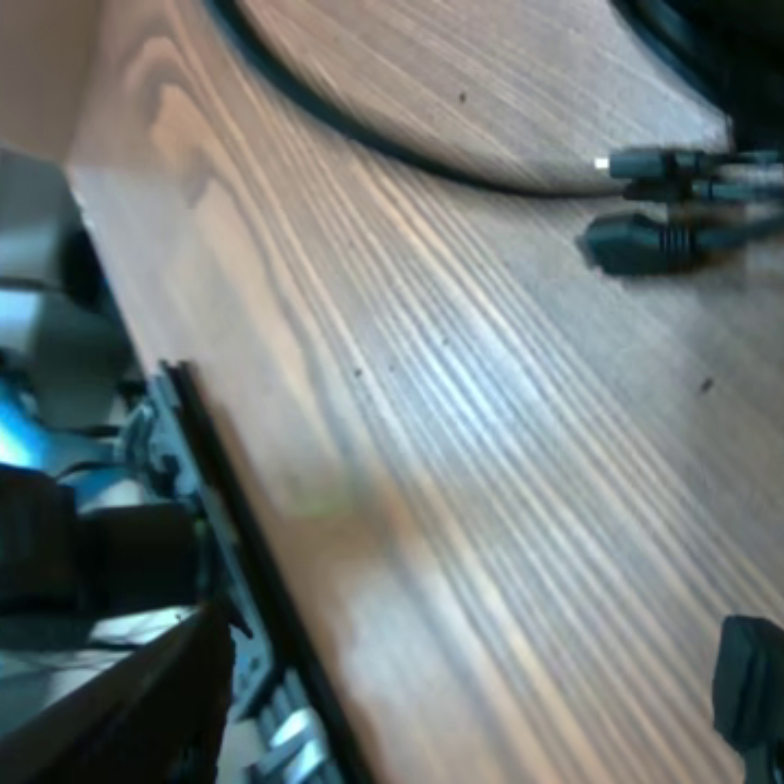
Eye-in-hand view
Query: fingertips to the small black plug at (x=634, y=247) under 300 millimeters?
a) No
b) Yes
Result: b)
